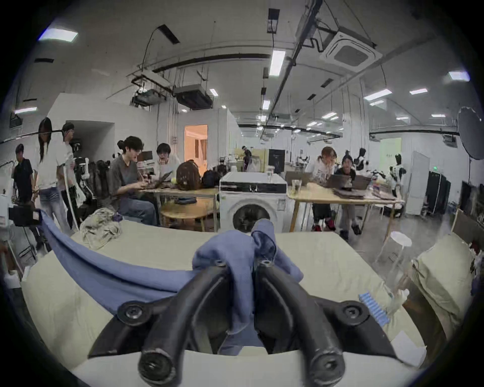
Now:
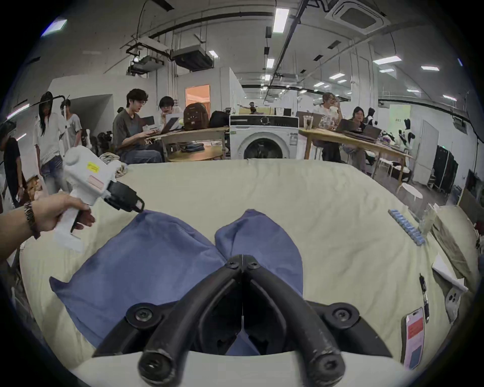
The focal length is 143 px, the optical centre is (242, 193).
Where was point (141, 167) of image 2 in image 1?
[134, 230]
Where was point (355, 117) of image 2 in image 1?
[344, 167]
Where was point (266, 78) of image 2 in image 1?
[262, 119]
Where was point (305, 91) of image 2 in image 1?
[298, 131]
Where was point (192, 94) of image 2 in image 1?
[191, 131]
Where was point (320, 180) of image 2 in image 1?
[297, 266]
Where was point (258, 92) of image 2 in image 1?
[255, 130]
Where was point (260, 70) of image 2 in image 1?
[257, 110]
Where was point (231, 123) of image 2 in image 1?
[221, 189]
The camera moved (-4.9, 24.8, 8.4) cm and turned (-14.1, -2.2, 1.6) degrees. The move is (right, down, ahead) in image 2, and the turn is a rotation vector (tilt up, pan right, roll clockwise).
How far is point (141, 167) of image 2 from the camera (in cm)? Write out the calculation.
Same point in image 1: (134, 230)
Lens distortion: too large to triangulate
Depth: about 82.0 cm
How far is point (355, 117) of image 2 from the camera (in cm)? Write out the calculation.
Same point in image 1: (344, 167)
Lens distortion: too large to triangulate
Depth: about 146.1 cm
